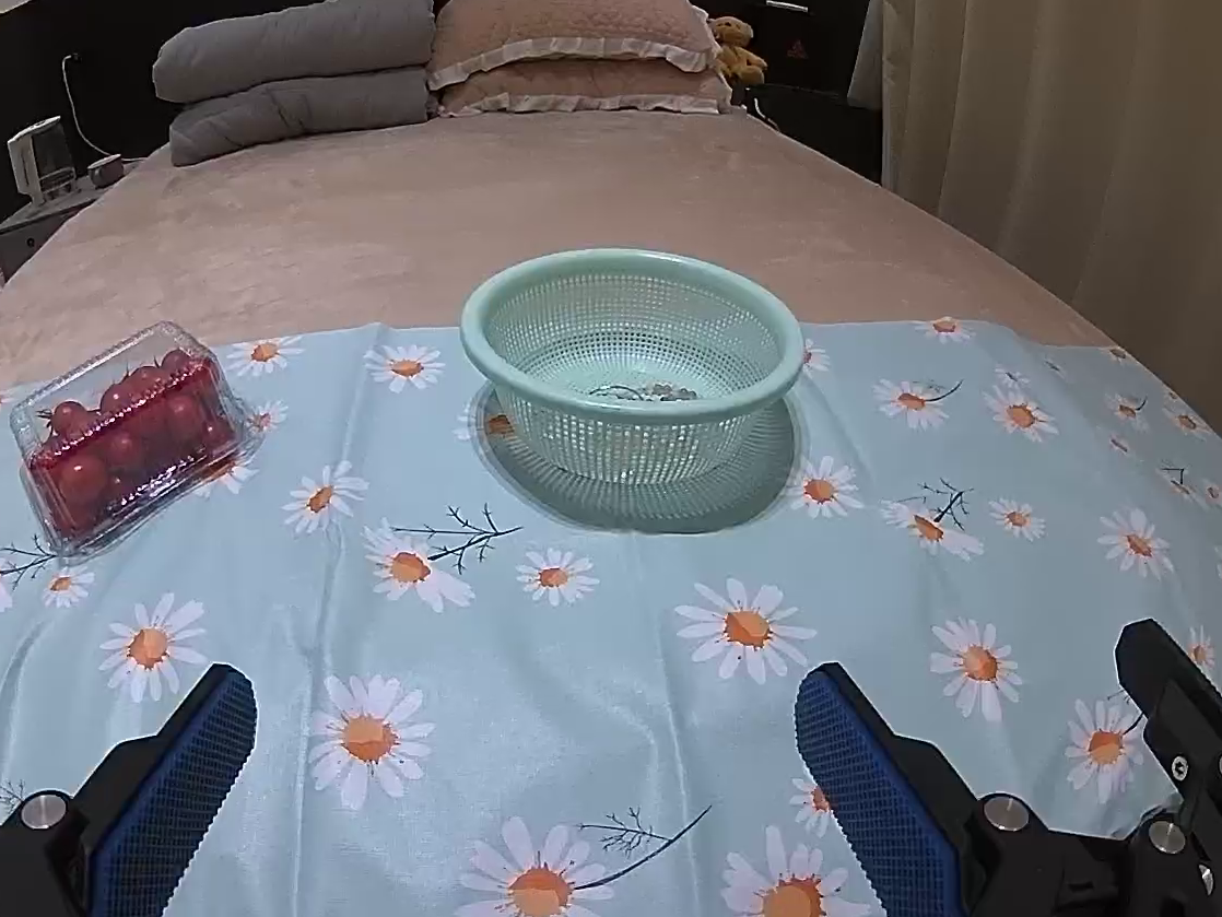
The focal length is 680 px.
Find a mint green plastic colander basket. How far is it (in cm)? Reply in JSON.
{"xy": [630, 363], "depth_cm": 49.7}
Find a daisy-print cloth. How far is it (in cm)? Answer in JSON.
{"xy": [520, 842], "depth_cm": 24.4}
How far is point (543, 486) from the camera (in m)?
0.40
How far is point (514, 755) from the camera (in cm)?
27.0
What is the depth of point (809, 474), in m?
0.40
